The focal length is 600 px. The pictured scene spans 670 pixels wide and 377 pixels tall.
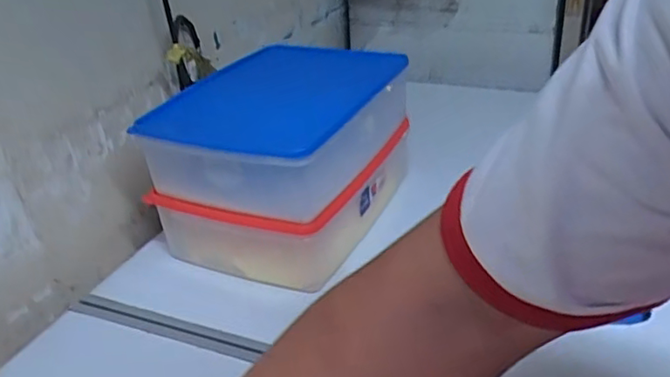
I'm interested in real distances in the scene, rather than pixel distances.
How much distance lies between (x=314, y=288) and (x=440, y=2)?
0.899 meters

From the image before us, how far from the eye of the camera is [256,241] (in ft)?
2.335

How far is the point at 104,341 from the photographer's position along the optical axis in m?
0.699

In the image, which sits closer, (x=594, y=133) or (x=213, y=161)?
(x=594, y=133)

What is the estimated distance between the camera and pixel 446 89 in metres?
1.319

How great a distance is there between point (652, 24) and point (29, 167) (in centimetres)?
71.9

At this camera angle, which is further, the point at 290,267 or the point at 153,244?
the point at 153,244

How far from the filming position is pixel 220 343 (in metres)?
0.671

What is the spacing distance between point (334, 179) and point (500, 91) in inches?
30.76

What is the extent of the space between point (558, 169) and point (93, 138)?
74.8cm

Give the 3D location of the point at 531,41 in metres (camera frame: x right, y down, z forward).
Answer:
(0.448, -0.335, 1.378)

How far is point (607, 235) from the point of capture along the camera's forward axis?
24.2cm

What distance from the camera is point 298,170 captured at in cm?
65.2

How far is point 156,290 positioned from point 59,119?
0.257 m

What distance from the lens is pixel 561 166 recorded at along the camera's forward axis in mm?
241

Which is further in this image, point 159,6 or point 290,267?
point 159,6

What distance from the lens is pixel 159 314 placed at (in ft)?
2.360

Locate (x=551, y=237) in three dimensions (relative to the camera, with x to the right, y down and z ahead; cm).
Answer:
(8.8, 2.0, 24.5)

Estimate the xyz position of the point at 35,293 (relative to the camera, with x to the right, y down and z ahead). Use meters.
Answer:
(-0.386, 0.136, 0.780)

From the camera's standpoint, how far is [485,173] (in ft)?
0.926

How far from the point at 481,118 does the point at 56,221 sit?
37.15 inches

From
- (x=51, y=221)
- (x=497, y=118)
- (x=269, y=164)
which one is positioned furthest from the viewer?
(x=497, y=118)

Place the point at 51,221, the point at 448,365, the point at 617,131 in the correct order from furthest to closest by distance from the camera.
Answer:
the point at 51,221
the point at 448,365
the point at 617,131
